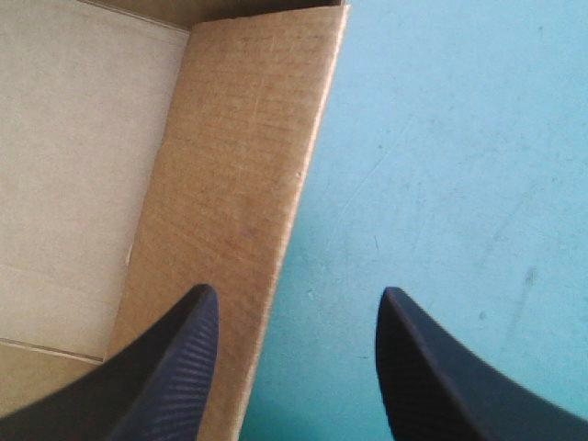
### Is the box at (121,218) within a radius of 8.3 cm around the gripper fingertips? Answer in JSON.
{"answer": false}

